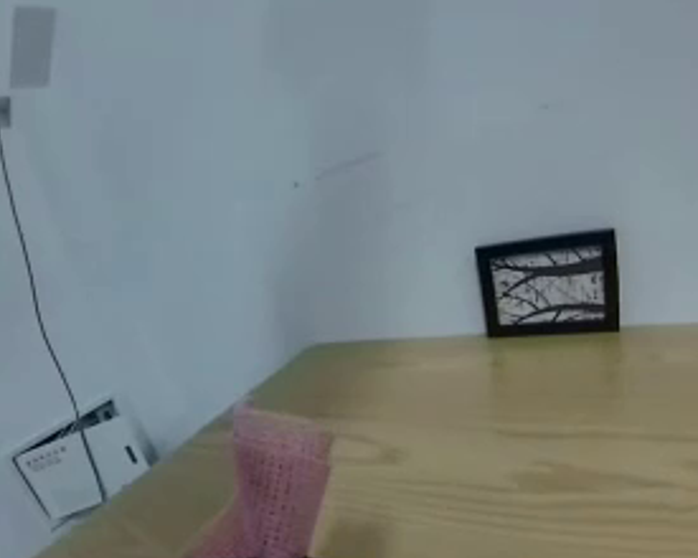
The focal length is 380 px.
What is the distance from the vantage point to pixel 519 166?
16.06 inches

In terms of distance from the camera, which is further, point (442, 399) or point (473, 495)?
point (442, 399)

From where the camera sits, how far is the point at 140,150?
667 mm

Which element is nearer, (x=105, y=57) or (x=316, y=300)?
(x=316, y=300)

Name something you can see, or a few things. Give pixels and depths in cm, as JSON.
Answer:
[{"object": "pink cloth", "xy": [275, 470], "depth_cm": 9.5}]

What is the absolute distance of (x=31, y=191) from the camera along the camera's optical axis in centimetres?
74.9

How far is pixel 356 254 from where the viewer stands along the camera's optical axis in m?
0.528

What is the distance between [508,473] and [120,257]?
86.8 centimetres

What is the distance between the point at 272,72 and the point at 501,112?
296 millimetres

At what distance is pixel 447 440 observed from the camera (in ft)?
0.932

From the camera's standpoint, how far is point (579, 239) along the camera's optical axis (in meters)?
0.390

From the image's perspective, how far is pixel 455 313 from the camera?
0.483 metres

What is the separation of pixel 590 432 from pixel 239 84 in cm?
58.4

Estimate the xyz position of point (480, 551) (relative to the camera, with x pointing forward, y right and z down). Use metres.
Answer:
(0.174, 0.079, 0.143)

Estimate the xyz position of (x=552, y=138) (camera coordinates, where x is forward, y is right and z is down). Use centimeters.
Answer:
(38.5, 20.7, -14.8)

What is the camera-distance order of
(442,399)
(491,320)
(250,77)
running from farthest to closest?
(250,77), (491,320), (442,399)

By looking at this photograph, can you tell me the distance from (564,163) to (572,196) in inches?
1.33

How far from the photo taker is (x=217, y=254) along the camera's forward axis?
2.114ft
